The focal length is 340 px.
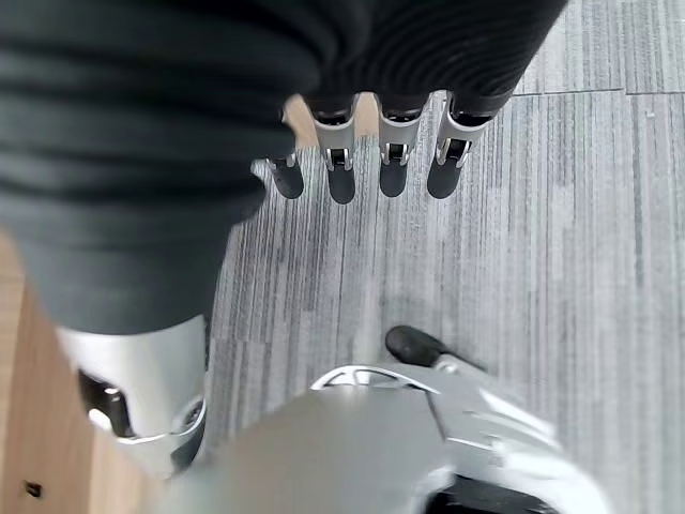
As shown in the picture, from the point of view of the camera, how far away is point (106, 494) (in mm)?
619

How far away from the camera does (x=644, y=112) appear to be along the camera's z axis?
0.575m

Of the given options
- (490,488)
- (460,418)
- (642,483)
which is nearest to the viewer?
(490,488)

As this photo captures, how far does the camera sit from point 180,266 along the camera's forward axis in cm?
6.2

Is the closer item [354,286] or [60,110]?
[60,110]

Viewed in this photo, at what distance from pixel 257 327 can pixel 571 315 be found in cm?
54.8

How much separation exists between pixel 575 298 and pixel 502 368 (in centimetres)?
16.6

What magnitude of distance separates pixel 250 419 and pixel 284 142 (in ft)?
2.158

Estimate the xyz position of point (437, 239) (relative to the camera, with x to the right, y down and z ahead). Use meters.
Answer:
(0.201, -0.060, 0.614)

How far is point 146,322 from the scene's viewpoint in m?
0.064

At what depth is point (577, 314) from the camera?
0.555 m

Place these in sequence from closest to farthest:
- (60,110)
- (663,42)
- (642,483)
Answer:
(60,110) < (642,483) < (663,42)

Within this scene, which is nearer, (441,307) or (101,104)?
(101,104)

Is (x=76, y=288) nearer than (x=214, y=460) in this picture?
Yes

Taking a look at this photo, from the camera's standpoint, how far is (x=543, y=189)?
59.0cm

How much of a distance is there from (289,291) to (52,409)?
0.521 meters

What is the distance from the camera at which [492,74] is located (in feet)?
0.258

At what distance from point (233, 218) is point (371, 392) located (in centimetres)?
13.9

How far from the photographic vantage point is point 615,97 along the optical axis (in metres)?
0.586

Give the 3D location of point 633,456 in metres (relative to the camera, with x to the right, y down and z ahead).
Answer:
(0.470, 0.283, 0.513)

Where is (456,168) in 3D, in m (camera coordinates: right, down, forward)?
(0.058, -0.047, 0.152)

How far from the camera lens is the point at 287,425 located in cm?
14.8

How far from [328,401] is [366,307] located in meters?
0.462
